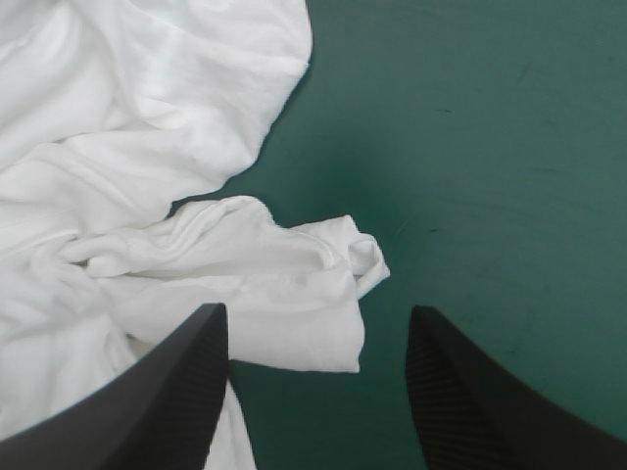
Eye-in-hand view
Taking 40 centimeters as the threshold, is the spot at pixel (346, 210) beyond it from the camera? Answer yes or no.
No

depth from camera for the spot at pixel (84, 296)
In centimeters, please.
Approximately 22.0 centimeters.

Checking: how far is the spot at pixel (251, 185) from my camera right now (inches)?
8.9 inches or so.

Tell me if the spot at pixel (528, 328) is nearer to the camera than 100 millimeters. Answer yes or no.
No

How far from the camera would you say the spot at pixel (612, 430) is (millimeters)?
Approximately 228 millimeters.

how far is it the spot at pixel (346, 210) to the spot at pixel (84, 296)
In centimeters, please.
That's roughly 12.5 centimeters.

